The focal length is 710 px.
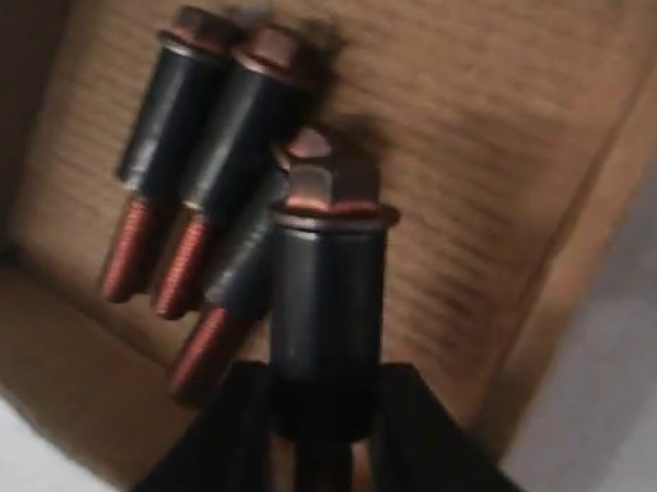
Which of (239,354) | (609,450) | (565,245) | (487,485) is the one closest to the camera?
(487,485)

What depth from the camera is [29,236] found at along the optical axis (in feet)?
0.662

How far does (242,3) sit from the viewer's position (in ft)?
0.551

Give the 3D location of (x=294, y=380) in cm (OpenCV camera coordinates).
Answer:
(-0.5, 2.1, 11.3)

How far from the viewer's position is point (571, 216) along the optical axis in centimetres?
13.4

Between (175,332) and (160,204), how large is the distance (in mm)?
36

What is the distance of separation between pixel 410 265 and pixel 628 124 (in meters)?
0.064

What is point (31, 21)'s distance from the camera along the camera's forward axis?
180 millimetres

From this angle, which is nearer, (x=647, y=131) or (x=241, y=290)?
(x=647, y=131)

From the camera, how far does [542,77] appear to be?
0.140 metres

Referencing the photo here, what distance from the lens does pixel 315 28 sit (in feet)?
0.526

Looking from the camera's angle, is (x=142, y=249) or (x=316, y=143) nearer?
(x=316, y=143)

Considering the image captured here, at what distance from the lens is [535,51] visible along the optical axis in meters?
0.141

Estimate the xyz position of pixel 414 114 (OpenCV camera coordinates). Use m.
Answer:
(0.018, -0.028, 0.152)

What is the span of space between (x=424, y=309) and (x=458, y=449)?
0.066m

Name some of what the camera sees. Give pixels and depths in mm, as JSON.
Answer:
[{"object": "cardboard box", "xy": [587, 236], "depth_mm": 104}]

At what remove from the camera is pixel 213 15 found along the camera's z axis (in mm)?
162
